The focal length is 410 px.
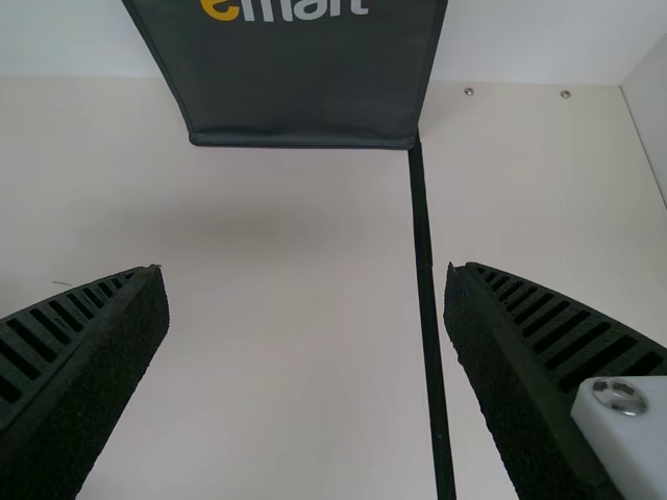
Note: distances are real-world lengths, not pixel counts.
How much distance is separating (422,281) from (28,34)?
0.594 metres

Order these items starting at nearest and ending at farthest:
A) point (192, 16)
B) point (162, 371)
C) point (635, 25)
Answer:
point (192, 16), point (162, 371), point (635, 25)

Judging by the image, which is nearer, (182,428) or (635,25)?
(182,428)

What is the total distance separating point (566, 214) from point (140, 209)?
1.700 feet

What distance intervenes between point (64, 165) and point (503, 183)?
561mm

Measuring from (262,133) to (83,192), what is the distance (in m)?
0.233

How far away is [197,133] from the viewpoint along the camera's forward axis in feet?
1.732

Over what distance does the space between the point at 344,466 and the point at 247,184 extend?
13.10 inches

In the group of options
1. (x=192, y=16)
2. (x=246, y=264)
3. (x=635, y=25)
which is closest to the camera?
(x=192, y=16)

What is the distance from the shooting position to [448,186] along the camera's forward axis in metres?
0.511

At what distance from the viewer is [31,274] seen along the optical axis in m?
0.457

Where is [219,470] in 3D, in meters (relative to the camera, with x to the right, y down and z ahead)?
(-0.106, 0.204, 0.375)

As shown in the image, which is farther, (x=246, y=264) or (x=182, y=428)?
(x=246, y=264)

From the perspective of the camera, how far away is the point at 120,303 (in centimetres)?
9.2

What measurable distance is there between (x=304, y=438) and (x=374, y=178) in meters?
0.308

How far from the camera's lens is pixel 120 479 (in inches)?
14.60

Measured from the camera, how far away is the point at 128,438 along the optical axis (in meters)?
0.386

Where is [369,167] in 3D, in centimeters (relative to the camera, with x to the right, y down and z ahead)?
(4.5, -10.5, 52.4)

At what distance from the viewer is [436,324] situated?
0.437m

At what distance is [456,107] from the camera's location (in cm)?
56.8

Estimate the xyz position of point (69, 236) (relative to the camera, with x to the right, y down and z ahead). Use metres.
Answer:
(-0.312, -0.015, 0.477)

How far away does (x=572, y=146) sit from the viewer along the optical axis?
540 mm
